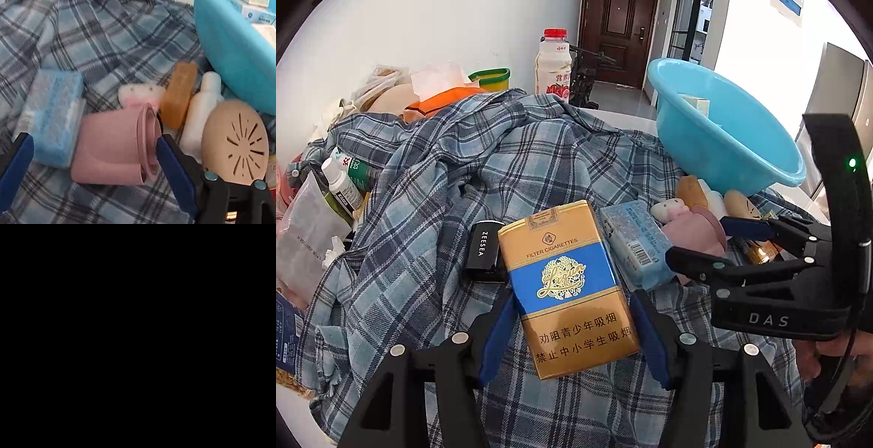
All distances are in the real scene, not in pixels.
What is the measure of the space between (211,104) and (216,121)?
0.04 m

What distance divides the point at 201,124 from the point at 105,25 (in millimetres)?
171

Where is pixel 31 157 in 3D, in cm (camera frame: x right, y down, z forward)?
(-6.1, 2.9, 10.0)

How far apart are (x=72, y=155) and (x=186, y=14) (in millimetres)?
276

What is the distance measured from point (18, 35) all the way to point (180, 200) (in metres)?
0.23

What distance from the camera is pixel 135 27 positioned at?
0.24 metres

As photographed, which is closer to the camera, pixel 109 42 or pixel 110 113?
pixel 110 113

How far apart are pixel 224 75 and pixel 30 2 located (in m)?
0.26

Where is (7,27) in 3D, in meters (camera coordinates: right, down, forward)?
(-0.161, -0.105, 0.183)

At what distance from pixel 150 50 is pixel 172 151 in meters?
0.16

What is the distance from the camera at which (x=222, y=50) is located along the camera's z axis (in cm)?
16.8

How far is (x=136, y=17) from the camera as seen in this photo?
0.834 ft

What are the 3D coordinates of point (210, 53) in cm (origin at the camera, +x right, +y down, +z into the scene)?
(8.5, -6.2, 20.2)

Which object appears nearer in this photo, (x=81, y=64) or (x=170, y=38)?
(x=81, y=64)

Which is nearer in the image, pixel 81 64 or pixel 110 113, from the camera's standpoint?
pixel 110 113

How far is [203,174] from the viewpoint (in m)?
0.08

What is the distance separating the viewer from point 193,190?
0.08 m

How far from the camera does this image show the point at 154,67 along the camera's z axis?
8.66 inches

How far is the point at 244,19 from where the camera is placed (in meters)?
0.10

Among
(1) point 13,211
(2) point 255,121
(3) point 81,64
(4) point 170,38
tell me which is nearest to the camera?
(1) point 13,211

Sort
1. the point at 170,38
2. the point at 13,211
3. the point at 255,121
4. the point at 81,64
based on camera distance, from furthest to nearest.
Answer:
the point at 170,38
the point at 81,64
the point at 255,121
the point at 13,211

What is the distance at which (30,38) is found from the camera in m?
0.18

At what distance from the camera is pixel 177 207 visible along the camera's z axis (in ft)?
0.50
